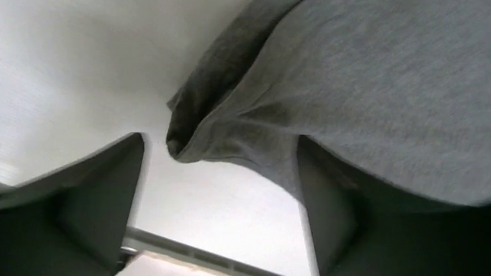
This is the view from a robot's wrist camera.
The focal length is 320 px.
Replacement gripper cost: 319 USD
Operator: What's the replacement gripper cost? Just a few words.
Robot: 319 USD
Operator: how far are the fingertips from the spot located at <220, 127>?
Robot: Distance is 0.024 m.
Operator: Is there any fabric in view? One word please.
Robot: Yes
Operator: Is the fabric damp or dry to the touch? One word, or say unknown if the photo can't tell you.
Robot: Unknown
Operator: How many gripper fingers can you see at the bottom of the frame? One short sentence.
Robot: There are two gripper fingers.
